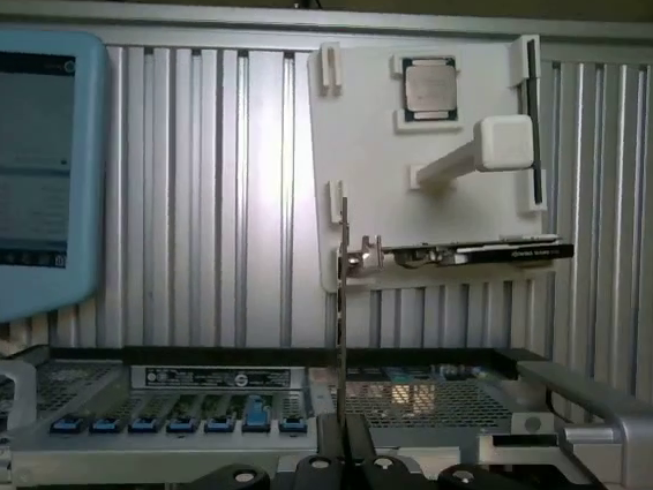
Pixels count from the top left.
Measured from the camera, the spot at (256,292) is 39 centimeters away.
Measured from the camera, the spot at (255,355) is 37 centimeters away.
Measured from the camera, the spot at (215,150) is 39 centimeters away.
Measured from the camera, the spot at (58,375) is 33 centimeters away.
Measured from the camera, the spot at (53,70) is 34 centimeters away.
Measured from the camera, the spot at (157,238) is 38 centimeters away.
